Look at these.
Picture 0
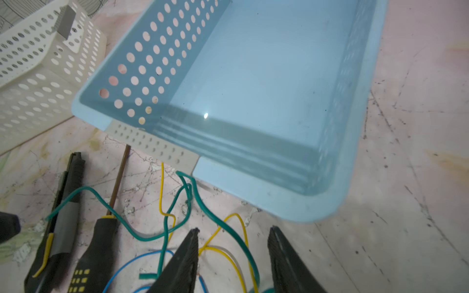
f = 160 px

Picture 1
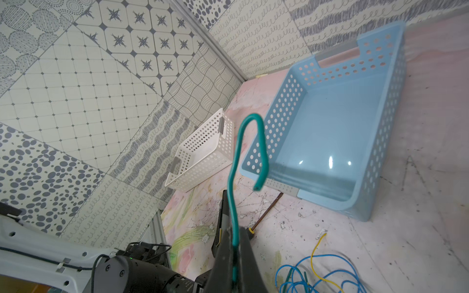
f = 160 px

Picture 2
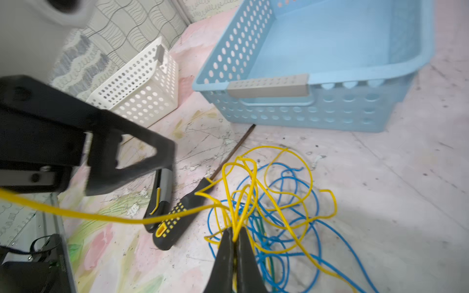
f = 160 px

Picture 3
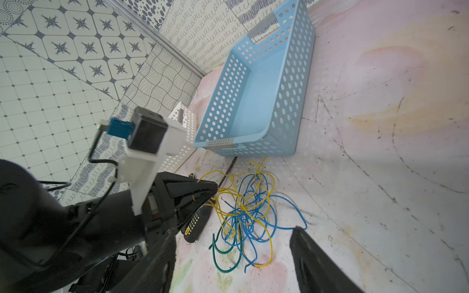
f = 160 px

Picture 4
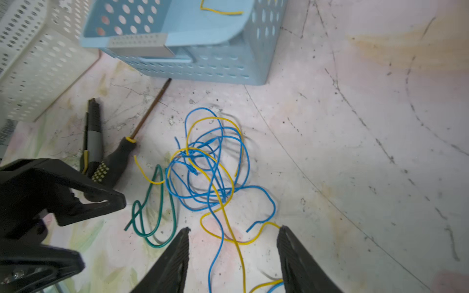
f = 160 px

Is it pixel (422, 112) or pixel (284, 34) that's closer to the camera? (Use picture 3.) pixel (422, 112)
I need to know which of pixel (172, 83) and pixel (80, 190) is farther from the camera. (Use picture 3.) pixel (172, 83)
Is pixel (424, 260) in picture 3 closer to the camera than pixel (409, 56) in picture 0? yes
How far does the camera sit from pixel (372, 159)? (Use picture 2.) 6.0 inches
